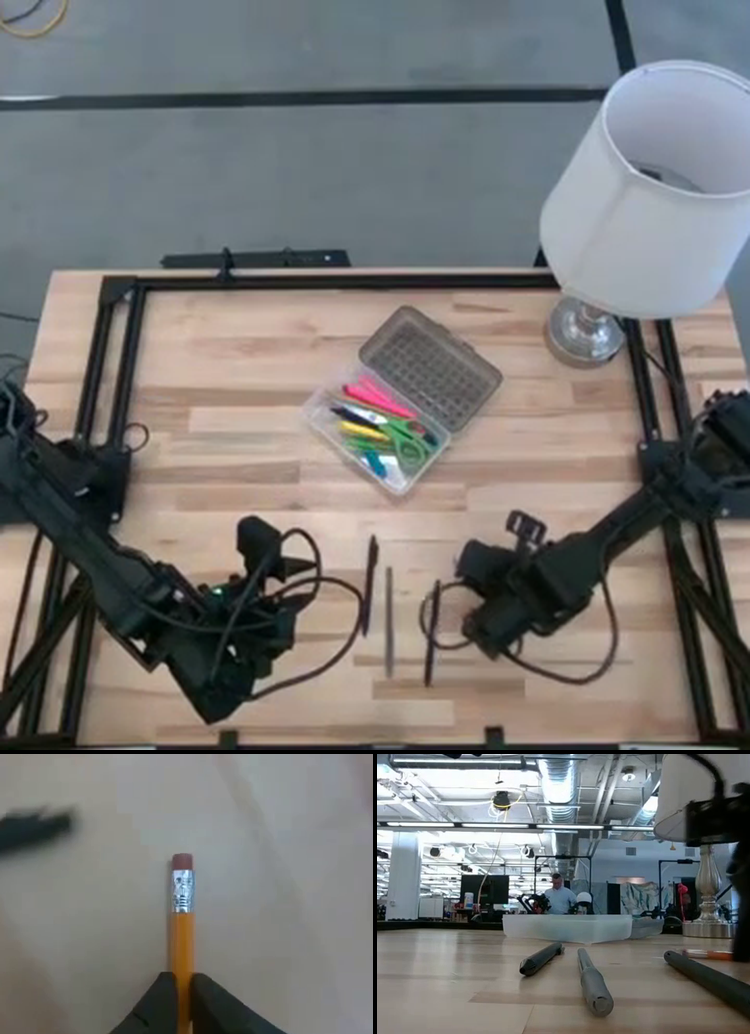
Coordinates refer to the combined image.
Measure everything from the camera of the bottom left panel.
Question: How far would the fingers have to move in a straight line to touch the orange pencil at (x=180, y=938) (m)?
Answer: Approx. 0.018 metres

